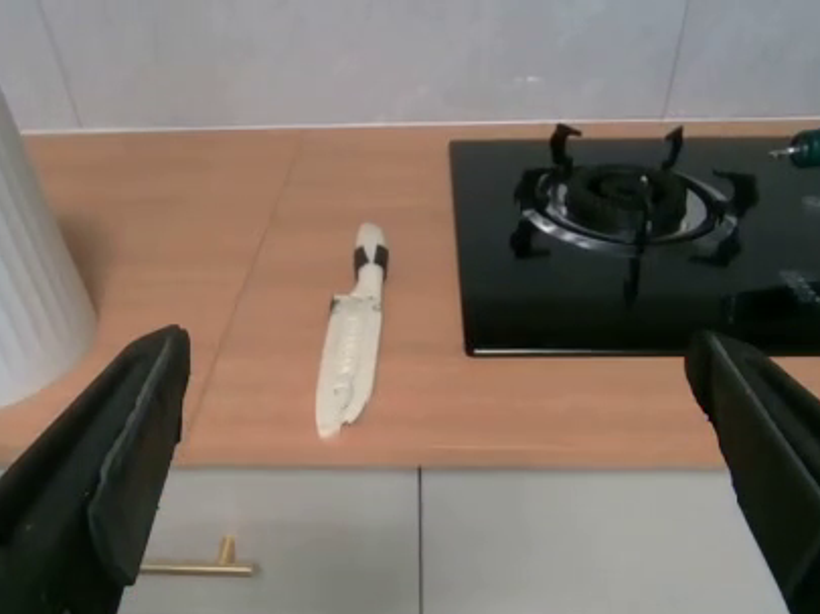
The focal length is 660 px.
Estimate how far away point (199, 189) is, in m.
0.748
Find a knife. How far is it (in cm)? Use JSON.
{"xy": [349, 357], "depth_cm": 50.2}
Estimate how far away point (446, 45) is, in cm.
87.2
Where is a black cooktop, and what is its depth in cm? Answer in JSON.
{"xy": [636, 242], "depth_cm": 63.1}
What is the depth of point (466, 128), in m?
0.887
